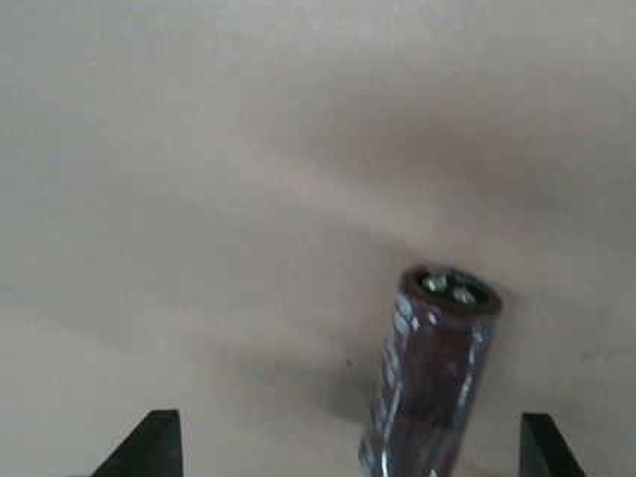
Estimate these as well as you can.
- Give me the depth of the dark brown electrolytic capacitor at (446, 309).
[A] 258 mm [B] 152 mm
- [B]
- Say whether the arm needs to shift left or right to align with the dark brown electrolytic capacitor.
[A] right [B] left
- [A]
- Up or down, and how much, to bring the fingers in line with the dark brown electrolytic capacitor in the wrist camera picture?
[A] 41 mm up [B] 41 mm down
- [A]
